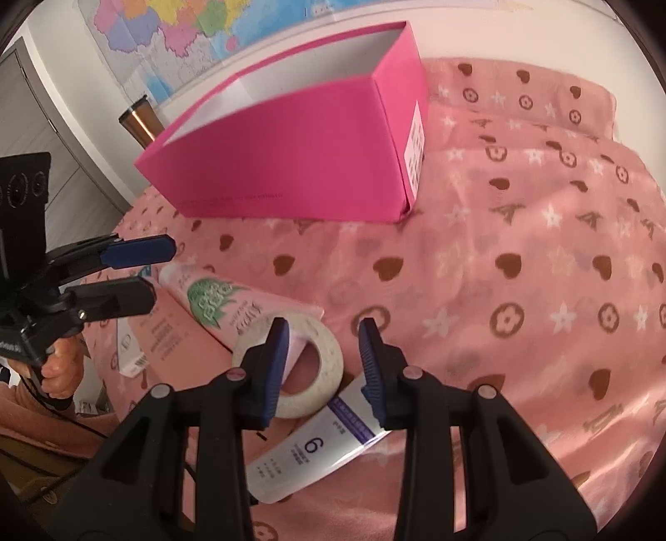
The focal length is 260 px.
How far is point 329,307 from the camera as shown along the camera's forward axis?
154 millimetres

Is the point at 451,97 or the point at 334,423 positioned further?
the point at 451,97

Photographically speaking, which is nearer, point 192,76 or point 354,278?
point 354,278

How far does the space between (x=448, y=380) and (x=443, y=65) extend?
338 mm

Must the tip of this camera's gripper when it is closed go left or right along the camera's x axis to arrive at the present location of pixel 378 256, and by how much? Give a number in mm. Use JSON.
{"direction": "right", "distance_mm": 35}

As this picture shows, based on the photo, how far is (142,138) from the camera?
16.46 inches

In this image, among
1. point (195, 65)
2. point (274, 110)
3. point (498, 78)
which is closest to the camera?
point (274, 110)

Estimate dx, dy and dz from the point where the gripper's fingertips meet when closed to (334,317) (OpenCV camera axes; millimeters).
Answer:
(6, -3, 19)

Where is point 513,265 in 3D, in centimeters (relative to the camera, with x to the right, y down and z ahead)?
(11.2, 0.2, 12.1)

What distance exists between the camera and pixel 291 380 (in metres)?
0.13

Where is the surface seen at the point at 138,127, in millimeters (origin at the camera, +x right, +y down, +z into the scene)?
(-403, -294, 394)

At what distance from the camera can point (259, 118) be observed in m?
0.13

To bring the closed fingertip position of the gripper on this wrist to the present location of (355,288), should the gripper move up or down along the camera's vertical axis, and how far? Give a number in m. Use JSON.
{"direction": "up", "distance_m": 0.020}

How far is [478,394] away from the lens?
6.3 centimetres

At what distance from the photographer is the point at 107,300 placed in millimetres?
82

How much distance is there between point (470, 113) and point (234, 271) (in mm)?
304

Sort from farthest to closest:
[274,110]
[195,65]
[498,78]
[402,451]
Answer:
1. [195,65]
2. [498,78]
3. [274,110]
4. [402,451]

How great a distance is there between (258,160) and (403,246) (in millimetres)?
114

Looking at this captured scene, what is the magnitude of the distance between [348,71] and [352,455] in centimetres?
39.7

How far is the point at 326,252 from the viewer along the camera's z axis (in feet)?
0.59

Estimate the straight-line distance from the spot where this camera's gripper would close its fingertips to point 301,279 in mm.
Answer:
54

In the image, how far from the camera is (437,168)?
0.610 ft

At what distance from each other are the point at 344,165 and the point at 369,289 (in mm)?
75

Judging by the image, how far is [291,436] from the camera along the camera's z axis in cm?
10.2

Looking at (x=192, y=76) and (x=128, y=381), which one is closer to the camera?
(x=128, y=381)

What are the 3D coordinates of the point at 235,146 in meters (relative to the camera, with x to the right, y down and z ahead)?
(-0.061, -0.080, 0.158)

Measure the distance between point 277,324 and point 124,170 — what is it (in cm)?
143.7
